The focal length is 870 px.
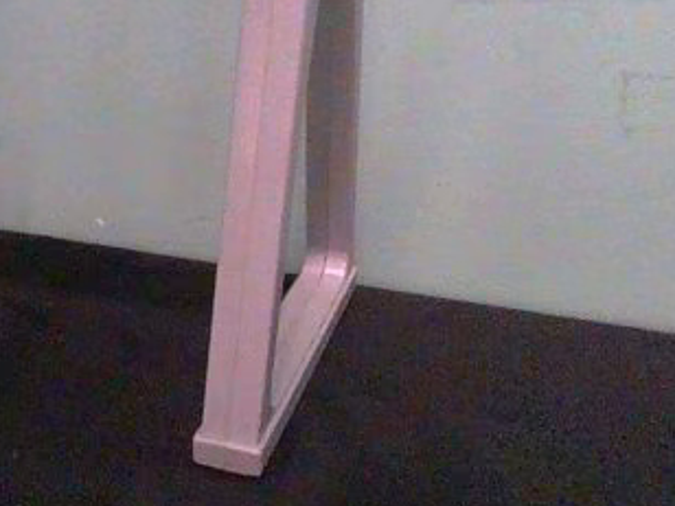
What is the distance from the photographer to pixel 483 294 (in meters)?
0.454

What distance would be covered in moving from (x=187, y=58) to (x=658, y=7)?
0.212 metres

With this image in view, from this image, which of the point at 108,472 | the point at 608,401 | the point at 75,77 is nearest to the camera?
the point at 108,472

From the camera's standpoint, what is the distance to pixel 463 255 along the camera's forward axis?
0.446 meters

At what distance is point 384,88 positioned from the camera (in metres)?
0.425

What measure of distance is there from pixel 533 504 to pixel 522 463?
0.96 inches

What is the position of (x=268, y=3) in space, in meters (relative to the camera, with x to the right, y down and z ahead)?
(-0.022, -0.077, 0.274)

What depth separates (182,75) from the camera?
1.455 feet

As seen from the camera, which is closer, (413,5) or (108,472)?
(108,472)

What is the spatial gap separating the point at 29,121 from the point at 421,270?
22.9cm

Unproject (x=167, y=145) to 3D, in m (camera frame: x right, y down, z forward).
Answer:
(-0.090, -0.057, 0.459)

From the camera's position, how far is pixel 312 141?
0.386 m

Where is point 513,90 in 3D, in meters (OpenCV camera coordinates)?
(0.077, -0.072, 0.414)

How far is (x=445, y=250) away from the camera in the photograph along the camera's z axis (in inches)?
17.63

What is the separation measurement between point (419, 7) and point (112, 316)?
198mm

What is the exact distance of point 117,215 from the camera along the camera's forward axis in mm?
481

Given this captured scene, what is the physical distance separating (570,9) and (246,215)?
193 mm

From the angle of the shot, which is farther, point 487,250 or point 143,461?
point 487,250

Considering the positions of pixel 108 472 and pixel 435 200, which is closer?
pixel 108 472

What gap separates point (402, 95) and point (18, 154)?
0.715 feet

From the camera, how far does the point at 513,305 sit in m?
0.452

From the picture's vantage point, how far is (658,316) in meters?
0.436

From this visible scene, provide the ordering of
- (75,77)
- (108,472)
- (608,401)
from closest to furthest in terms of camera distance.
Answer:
(108,472), (608,401), (75,77)
